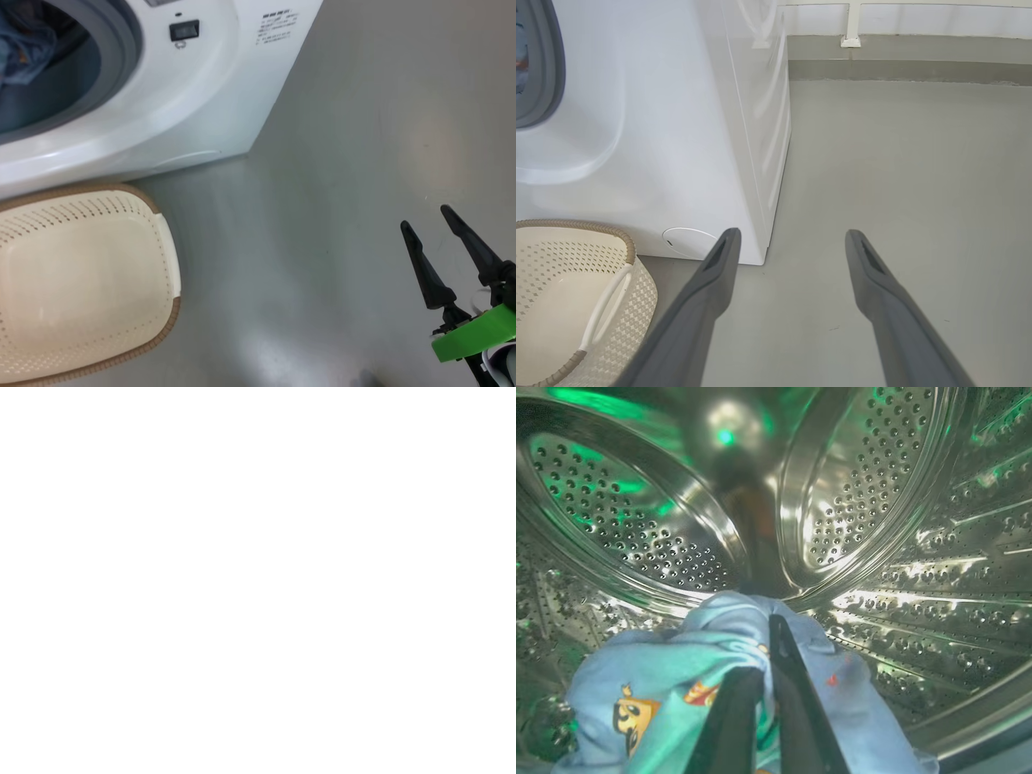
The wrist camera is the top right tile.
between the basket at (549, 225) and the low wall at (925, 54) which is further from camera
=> the low wall
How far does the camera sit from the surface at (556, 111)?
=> about 0.286 metres
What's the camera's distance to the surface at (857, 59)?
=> about 0.853 metres
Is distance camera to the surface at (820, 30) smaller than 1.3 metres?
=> yes
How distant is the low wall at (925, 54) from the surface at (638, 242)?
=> about 1.004 metres
